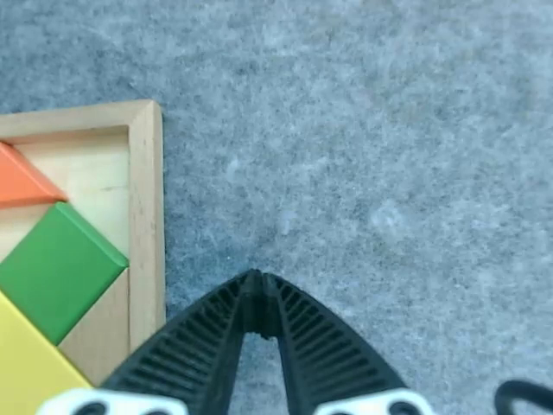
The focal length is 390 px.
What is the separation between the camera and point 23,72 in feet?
0.52

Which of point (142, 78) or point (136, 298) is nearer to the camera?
point (136, 298)

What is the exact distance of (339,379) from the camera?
8.4 cm

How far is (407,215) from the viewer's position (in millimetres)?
136

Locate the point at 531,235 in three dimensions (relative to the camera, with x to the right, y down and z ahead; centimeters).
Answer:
(8.2, 0.9, 13.2)

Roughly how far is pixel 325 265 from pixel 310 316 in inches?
1.41

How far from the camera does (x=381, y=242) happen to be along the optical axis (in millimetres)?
136

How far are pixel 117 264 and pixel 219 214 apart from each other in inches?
1.50

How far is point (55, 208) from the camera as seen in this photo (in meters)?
0.14

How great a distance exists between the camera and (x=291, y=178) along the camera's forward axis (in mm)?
141

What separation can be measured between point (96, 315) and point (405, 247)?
0.11 meters

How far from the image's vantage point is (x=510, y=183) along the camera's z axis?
0.441ft

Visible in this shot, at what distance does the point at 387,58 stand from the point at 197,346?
119 mm

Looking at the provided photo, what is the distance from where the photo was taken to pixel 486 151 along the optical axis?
13.7cm

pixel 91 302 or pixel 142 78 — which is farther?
pixel 142 78

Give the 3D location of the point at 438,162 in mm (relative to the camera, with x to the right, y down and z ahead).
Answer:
(54, -16, 138)

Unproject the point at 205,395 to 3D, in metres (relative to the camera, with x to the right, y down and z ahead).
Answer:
(-0.016, 0.038, 0.078)

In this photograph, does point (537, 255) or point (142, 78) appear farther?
point (142, 78)

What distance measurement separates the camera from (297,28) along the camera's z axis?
0.493 ft

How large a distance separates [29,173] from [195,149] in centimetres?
5.9

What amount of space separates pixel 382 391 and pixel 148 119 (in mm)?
116
